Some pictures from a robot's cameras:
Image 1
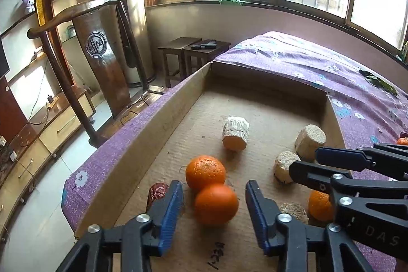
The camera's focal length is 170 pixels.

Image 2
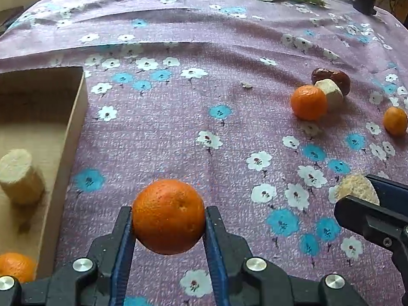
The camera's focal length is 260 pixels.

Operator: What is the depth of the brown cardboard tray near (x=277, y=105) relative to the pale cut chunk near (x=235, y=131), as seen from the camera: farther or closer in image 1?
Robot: Farther
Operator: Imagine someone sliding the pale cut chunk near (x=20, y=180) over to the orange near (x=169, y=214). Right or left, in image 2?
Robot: Right
